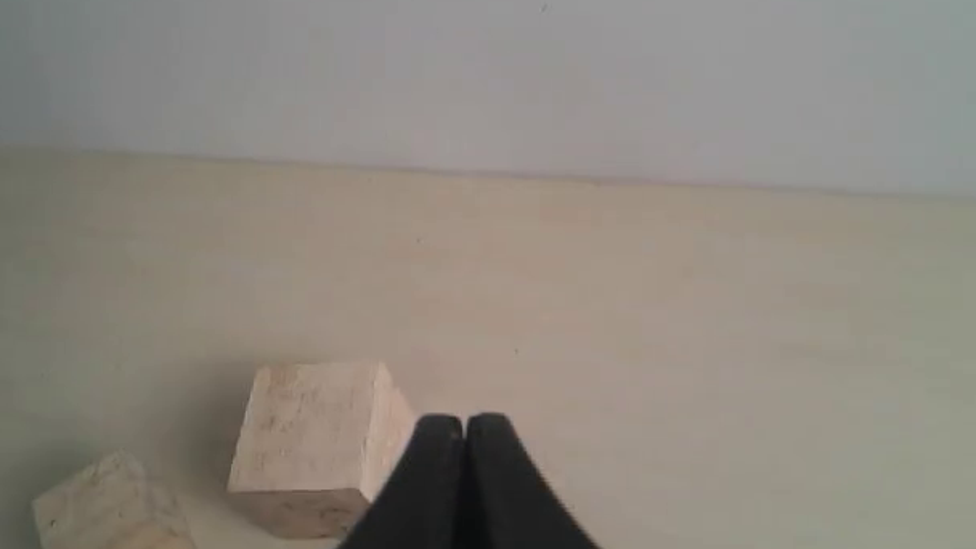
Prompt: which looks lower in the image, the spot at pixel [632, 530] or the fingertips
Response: the spot at pixel [632, 530]

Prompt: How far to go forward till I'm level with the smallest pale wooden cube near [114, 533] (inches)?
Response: 10.0 inches

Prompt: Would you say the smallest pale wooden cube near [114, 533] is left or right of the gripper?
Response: left

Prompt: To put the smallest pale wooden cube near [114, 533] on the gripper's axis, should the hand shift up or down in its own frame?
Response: down

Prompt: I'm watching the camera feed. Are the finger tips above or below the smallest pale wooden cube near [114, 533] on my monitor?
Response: above

